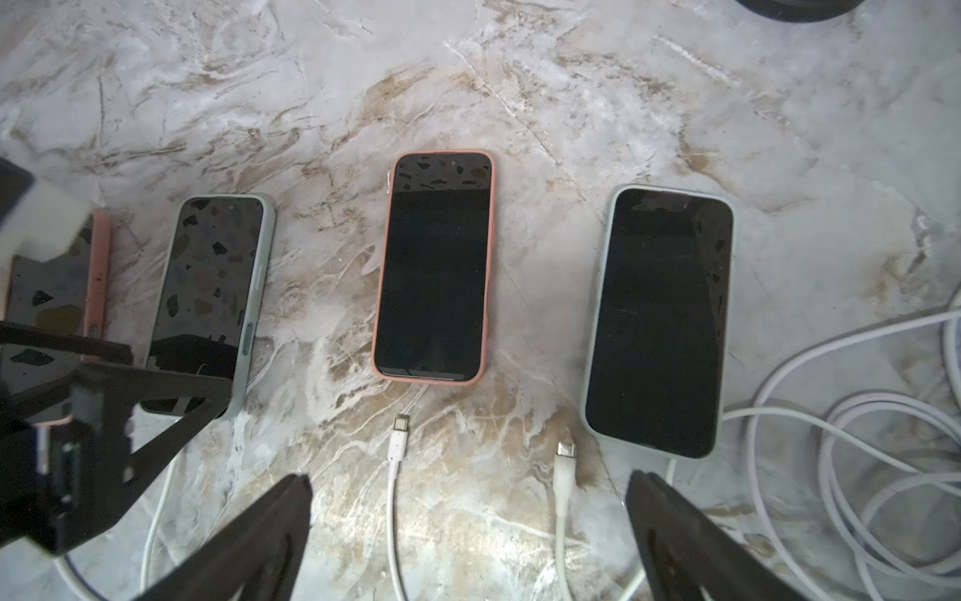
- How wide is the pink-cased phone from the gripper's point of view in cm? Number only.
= 7.4
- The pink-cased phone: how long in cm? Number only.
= 14.9
